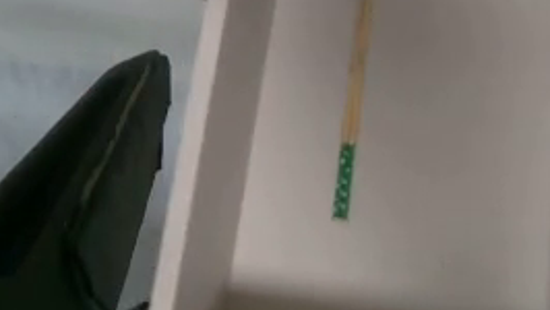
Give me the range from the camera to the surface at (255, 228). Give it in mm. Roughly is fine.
684 millimeters

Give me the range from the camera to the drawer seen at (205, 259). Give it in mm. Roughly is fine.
617 millimeters

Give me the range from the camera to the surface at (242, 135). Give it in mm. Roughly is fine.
652 millimeters

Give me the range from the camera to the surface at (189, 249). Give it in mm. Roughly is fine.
578 millimeters

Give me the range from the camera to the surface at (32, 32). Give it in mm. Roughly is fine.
836 millimeters

